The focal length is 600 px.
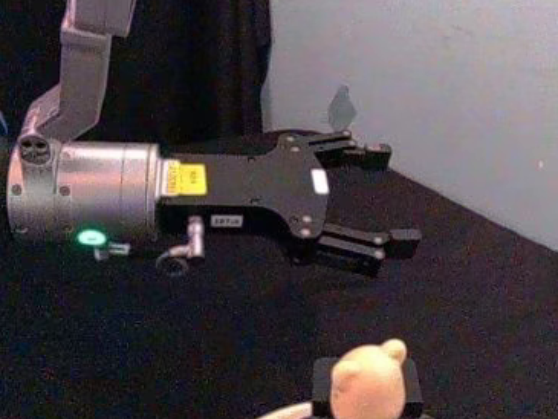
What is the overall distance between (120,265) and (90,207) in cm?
22.0

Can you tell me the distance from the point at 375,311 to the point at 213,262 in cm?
15.7

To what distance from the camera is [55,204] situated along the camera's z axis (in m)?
0.328

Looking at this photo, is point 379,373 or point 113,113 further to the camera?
point 113,113

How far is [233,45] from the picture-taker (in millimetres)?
948

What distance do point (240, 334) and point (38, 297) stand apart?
169mm

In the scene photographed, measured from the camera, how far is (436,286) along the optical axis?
506 millimetres

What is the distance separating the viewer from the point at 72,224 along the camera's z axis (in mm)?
334

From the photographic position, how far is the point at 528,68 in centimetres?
53.9

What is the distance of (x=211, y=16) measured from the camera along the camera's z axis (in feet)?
3.060

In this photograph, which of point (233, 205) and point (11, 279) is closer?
point (233, 205)

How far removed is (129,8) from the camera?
0.251 m

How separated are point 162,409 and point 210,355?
58mm

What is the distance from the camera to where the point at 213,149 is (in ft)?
2.721

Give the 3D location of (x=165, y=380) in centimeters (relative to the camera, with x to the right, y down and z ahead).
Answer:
(-7.3, 11.1, 40.7)

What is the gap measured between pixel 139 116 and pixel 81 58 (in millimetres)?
705

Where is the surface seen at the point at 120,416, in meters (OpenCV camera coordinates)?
(-0.095, 0.125, 0.378)

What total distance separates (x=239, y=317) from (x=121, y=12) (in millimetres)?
277

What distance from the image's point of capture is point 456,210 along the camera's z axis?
0.634 metres

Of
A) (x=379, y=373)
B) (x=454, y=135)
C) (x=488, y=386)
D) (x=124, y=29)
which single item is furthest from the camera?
(x=454, y=135)

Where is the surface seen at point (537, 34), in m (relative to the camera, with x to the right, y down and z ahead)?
(0.235, -0.159, 0.520)

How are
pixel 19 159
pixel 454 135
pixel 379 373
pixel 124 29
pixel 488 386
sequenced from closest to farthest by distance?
pixel 379 373, pixel 124 29, pixel 19 159, pixel 488 386, pixel 454 135

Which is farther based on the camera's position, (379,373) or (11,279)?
(11,279)
